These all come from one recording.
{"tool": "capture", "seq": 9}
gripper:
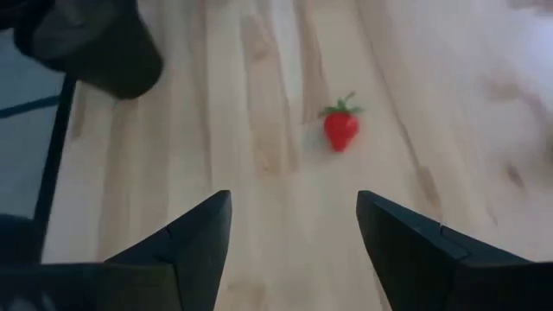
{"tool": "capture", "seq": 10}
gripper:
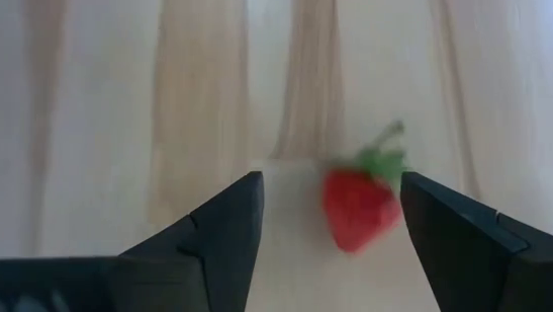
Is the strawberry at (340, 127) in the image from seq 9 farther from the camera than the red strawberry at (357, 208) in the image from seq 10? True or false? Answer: True
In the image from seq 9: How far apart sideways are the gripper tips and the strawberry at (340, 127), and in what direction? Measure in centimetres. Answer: right: 4.7
